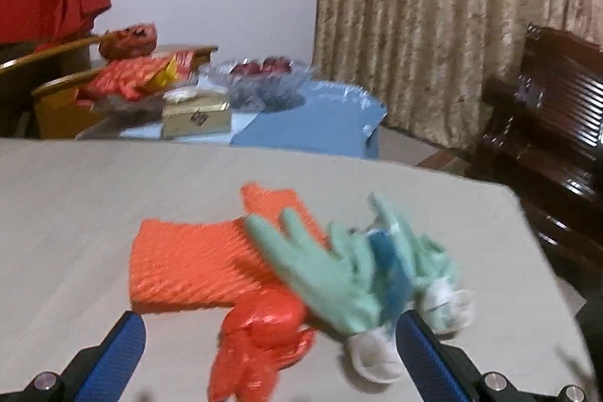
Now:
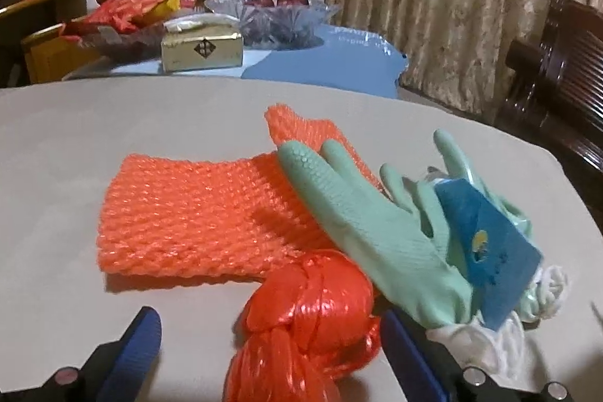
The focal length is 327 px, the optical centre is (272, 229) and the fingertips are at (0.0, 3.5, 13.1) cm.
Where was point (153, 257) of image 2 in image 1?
[165, 290]
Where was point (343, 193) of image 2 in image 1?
[288, 249]
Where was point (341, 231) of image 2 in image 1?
[285, 274]
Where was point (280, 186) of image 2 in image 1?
[251, 242]
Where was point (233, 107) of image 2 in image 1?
[221, 173]
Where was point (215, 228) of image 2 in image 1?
[206, 271]
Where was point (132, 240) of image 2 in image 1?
[151, 279]
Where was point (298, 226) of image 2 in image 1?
[262, 269]
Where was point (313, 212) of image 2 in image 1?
[268, 261]
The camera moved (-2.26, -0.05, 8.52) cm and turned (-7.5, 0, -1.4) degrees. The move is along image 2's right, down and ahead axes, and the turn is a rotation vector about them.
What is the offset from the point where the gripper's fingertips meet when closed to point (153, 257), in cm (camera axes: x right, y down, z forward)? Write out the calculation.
In image 1: (165, 290)
Lens distortion: too large to triangulate
Depth ≈ 15.4 cm
Right of the camera ≈ -5.9 cm
Down from the camera ≈ 1.4 cm
Offset = (right, down, depth) − fingertips = (-5.9, 1.4, 15.4) − (0.0, 3.5, 13.1) = (-5.9, -2.1, 2.3) cm
Between the fingers? no
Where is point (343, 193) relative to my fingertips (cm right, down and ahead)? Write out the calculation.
In image 1: (288, 249)
Lens distortion: small
Without the rotation = (288, 249) rotated by (7.5, 0, 1.4) degrees = (288, 207)
Parallax in x = 288 − 343 = -55 px
Pixels from centre = 288 − 272 = 16 px
Depth = (focal length × move right − pixels from centre × move ahead) / parallax = (327 × (-2.26) − 16 × 8.52) / (-55) = (-739.02 − 136.32) / (-55) = -875.34 / (-55) = 15.9 cm
Right of the camera = (x − centre x) × depth / focal length = (343 − 272) × 15.9 / 327 = 3.5 cm
Down from the camera = (y − centre y) × depth / focal length = (193 − 229) × 15.9 / 327 = -1.8 cm
Offset = (right, down, depth) − fingertips = (3.5, -1.8, 15.9) − (0.0, 3.5, 13.1) = (3.5, -5.3, 2.8) cm
Between the fingers? no
